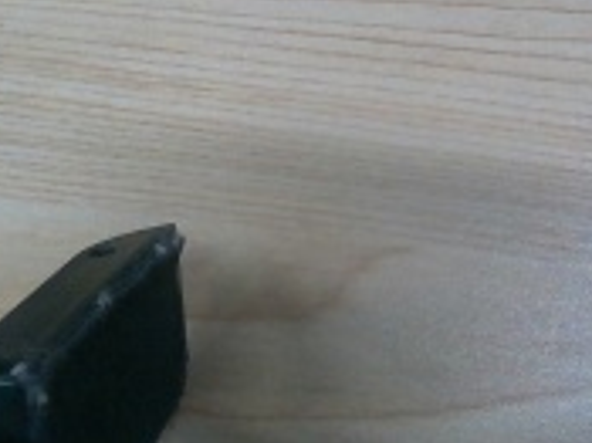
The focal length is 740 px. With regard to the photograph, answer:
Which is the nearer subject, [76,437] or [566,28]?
[76,437]

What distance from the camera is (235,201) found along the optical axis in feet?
0.389

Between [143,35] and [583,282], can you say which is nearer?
[583,282]

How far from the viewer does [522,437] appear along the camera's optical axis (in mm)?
95

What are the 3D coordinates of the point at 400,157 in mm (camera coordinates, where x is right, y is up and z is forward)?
(17, 10, 119)

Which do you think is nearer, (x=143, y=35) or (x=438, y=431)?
(x=438, y=431)

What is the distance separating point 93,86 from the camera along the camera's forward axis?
0.437 feet

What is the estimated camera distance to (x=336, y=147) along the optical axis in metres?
0.121

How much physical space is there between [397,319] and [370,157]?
0.094 feet

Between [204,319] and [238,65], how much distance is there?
0.156ft

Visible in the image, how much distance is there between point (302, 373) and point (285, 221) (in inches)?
0.97

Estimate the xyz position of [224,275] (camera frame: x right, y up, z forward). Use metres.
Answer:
(-0.010, -0.008, 0.112)

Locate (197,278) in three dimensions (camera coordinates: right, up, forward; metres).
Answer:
(-0.014, -0.009, 0.113)

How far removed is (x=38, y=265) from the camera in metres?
0.117

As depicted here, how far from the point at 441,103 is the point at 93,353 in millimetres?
75

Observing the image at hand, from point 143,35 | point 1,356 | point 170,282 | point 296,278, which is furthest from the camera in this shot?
point 143,35

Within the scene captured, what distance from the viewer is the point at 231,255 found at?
11.4cm

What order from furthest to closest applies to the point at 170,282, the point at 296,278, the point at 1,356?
the point at 296,278, the point at 170,282, the point at 1,356

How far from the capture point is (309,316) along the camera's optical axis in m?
0.108

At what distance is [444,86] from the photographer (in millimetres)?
125

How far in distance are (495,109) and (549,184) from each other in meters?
0.017

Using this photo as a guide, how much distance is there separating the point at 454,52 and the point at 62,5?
7.3cm

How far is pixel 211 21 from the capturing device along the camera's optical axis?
0.452ft
